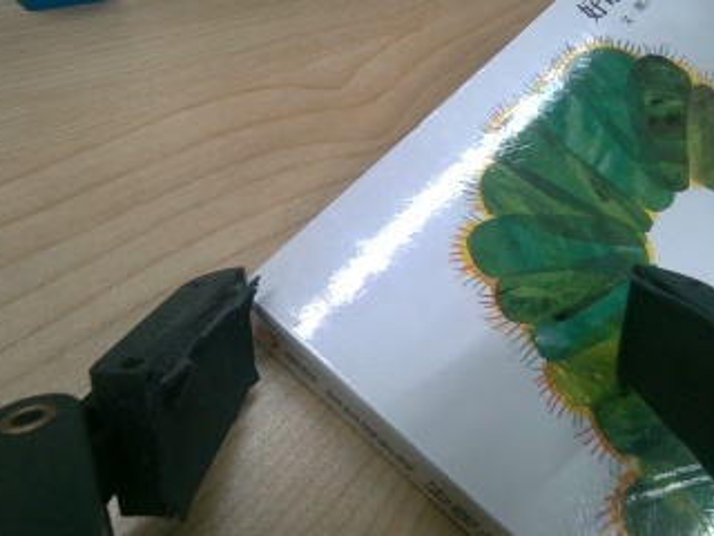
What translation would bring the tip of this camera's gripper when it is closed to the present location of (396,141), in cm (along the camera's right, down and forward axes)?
(-0.4, -4.9, 4.6)

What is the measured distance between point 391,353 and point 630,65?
113 millimetres

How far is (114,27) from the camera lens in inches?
6.18

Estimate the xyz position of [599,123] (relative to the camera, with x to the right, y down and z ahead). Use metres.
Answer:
(0.063, -0.037, 0.121)

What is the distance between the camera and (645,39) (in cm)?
14.0

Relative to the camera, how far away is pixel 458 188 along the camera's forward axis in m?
0.104

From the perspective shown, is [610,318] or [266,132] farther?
[266,132]

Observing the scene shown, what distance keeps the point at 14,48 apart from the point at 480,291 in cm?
14.7

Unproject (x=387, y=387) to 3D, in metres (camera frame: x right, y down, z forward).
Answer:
(0.005, 0.021, 0.086)

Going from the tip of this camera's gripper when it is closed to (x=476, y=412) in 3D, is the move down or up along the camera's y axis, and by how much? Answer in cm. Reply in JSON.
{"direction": "down", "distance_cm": 1.8}

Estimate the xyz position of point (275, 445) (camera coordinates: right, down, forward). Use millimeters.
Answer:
(-17, 37, 102)

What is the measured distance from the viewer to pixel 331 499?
9.9cm

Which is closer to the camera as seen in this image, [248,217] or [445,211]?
[445,211]

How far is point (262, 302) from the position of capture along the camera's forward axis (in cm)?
9.1

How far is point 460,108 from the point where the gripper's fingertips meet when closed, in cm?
4.8

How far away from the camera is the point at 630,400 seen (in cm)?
8.9

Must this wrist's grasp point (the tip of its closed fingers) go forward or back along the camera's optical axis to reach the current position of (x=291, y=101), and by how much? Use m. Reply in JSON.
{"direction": "forward", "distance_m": 0.045}

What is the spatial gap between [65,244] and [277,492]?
0.074 m

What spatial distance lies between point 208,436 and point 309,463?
0.033 meters

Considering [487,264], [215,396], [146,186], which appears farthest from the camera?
[146,186]

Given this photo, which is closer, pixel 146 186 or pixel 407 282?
pixel 407 282

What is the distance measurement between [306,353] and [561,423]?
4.8 centimetres

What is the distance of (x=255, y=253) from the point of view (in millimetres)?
125

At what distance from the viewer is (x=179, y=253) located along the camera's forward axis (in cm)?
12.0

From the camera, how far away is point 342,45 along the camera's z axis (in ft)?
0.588

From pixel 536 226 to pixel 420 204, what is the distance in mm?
26

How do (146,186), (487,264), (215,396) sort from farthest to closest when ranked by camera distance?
(146,186) > (487,264) > (215,396)
